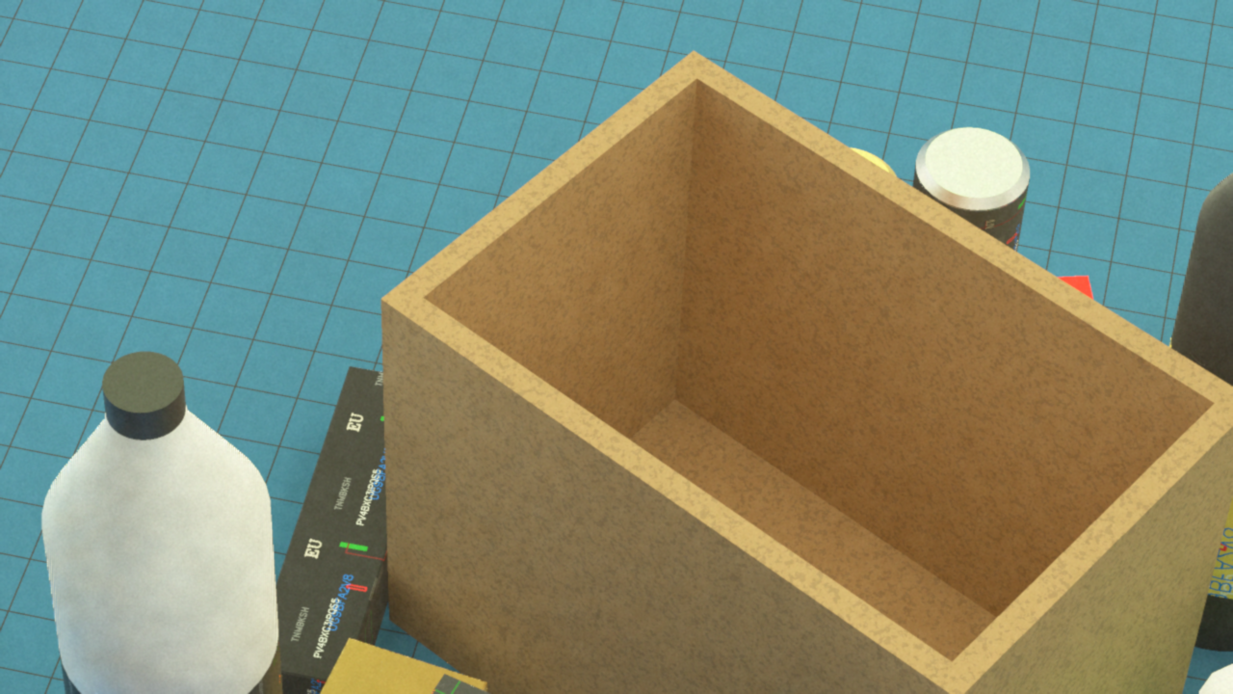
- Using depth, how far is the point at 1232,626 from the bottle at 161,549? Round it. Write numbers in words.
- fifty-four centimetres
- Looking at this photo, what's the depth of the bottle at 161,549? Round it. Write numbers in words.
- one hundred thirty-five centimetres
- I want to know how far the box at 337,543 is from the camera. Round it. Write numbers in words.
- one hundred sixty-three centimetres
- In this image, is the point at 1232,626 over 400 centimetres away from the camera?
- no
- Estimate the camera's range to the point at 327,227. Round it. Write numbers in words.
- one hundred eighty-one centimetres
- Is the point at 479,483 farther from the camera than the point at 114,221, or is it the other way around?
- the point at 114,221
